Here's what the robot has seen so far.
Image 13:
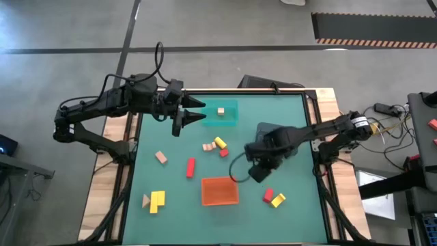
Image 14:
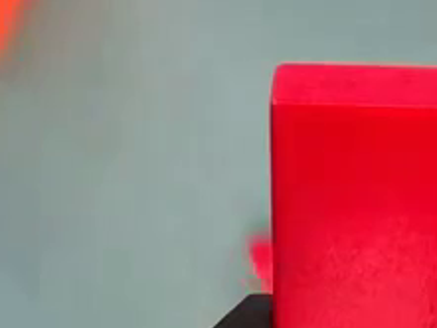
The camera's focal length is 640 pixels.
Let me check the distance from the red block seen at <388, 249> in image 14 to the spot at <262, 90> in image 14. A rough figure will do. 164 millimeters
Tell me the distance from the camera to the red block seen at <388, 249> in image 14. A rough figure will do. 84 millimeters
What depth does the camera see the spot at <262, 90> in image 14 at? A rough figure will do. 243 millimeters
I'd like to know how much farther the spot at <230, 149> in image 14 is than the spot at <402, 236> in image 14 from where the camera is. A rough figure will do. 174 millimeters
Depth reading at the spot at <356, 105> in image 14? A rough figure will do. 78 millimeters
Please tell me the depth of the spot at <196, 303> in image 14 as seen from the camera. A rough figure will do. 293 millimeters
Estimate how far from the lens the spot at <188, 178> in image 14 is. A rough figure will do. 268 millimeters
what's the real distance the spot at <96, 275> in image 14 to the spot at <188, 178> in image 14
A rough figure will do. 72 millimeters
